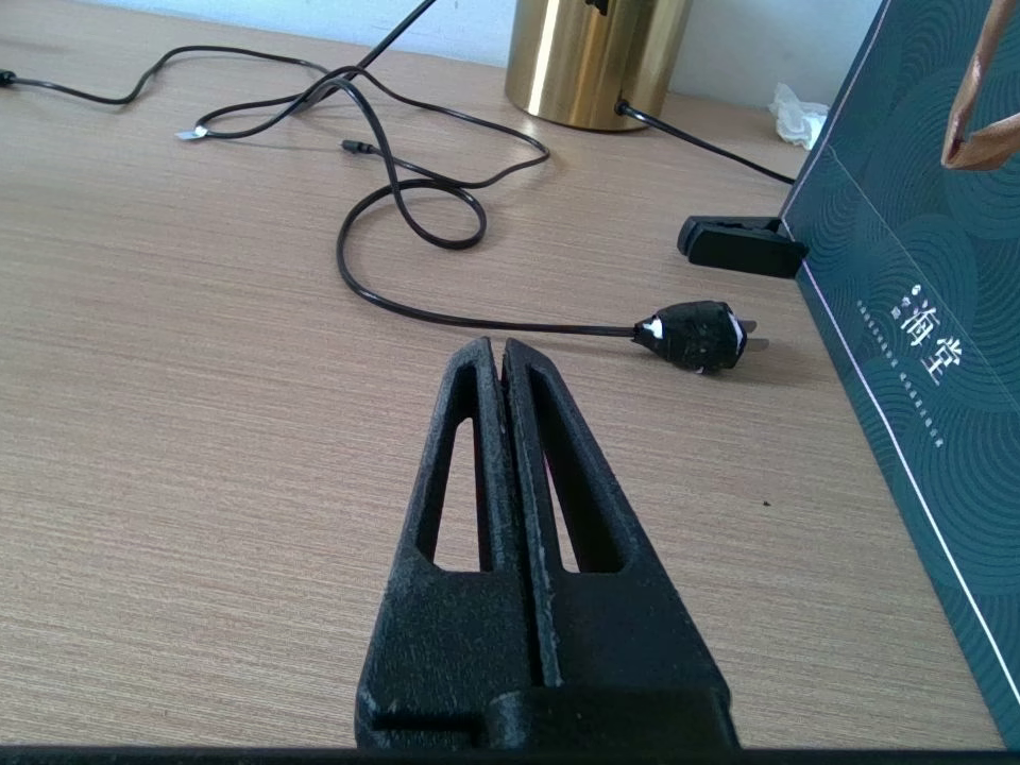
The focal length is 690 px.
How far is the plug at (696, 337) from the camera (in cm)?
31.5
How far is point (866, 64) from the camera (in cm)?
35.6
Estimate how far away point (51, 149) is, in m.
0.396
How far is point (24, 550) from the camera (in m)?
0.208
